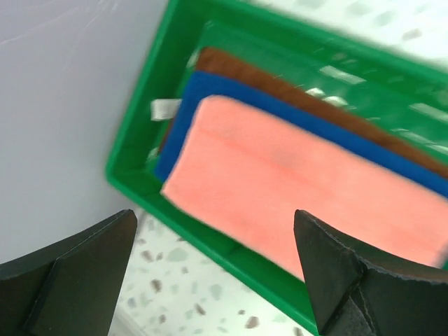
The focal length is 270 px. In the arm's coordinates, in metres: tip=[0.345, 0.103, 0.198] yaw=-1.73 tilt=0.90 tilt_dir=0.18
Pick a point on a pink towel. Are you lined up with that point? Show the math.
Pink towel: at (249, 168)
Going straight down, the gripper lands at: (269, 194)
Gap right in the picture ≈ -0.020 m
Gap up in the picture ≈ 0.025 m
Picture right, in the arm's axes = (cos(yaw), sin(yaw)) = (cos(-1.73), sin(-1.73)) = (-0.159, -0.987)
Picture up, in the arm's axes = (-sin(yaw), cos(yaw)) = (0.987, -0.159)
Move = gap right * picture right + gap up * picture up = -0.020 * (-0.159, -0.987) + 0.025 * (0.987, -0.159) = (0.028, 0.016) m
New position = tip + move = (0.345, 0.103) + (0.028, 0.016) = (0.373, 0.119) m
Distance to move = sqrt(0.028^2 + 0.016^2) = 0.032 m
Lined up (within 0.02 m)? 0.032 >= 0.02, so no
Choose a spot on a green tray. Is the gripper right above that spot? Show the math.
Green tray: at (399, 94)
Going straight down, the gripper lands at: (269, 194)
Gap right in the picture ≈ 0.119 m
Gap up in the picture ≈ 0.099 m
Picture right, in the arm's axes = (cos(yaw), sin(yaw)) = (cos(-1.73), sin(-1.73)) = (-0.159, -0.987)
Picture up, in the arm's axes = (-sin(yaw), cos(yaw)) = (0.987, -0.159)
Move = gap right * picture right + gap up * picture up = 0.119 * (-0.159, -0.987) + 0.099 * (0.987, -0.159) = (0.079, -0.133) m
New position = tip + move = (0.345, 0.103) + (0.079, -0.133) = (0.424, -0.030) m
Distance to move = sqrt(0.079^2 + (-0.133)^2) = 0.155 m
Lined up (within 0.02 m)? 0.155 >= 0.02, so no
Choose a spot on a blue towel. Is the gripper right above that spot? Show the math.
Blue towel: at (204, 84)
Going straight down, the gripper lands at: (269, 194)
Gap right in the picture ≈ -0.080 m
Gap up in the picture ≈ 0.121 m
Picture right, in the arm's axes = (cos(yaw), sin(yaw)) = (cos(-1.73), sin(-1.73)) = (-0.159, -0.987)
Picture up, in the arm's axes = (-sin(yaw), cos(yaw)) = (0.987, -0.159)
Move = gap right * picture right + gap up * picture up = -0.080 * (-0.159, -0.987) + 0.121 * (0.987, -0.159) = (0.132, 0.060) m
New position = tip + move = (0.345, 0.103) + (0.132, 0.060) = (0.477, 0.163) m
Distance to move = sqrt(0.132^2 + 0.060^2) = 0.145 m
Lined up (within 0.02 m)? 0.145 >= 0.02, so no
